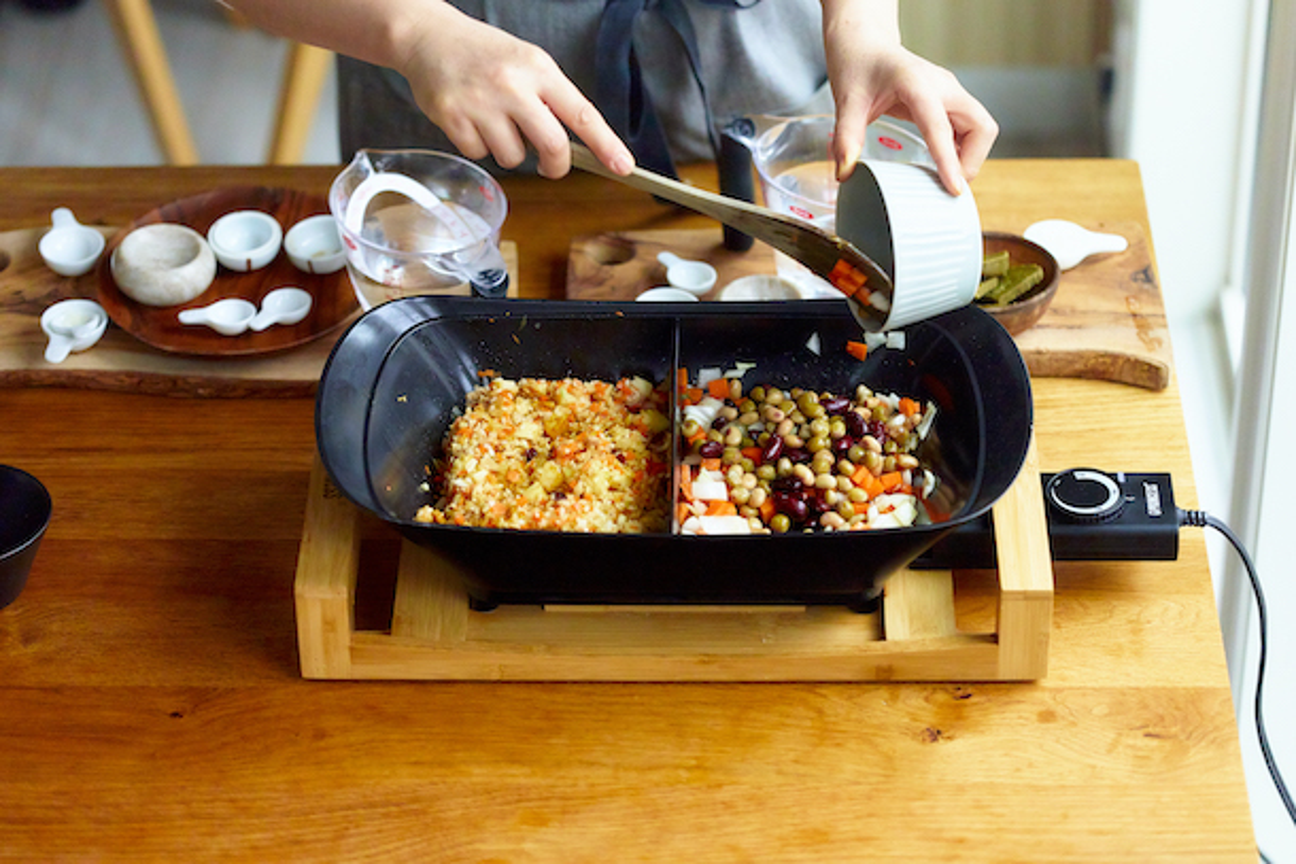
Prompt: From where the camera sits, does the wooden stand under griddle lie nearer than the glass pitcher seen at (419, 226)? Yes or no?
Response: yes

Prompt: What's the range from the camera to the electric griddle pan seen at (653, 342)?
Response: 106.8 cm

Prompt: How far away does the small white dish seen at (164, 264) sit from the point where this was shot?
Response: 119.4 cm

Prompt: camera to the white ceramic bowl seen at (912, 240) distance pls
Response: 95.6 cm

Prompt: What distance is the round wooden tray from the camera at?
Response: 121.0 cm

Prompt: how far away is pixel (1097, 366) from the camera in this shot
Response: 113.5 cm

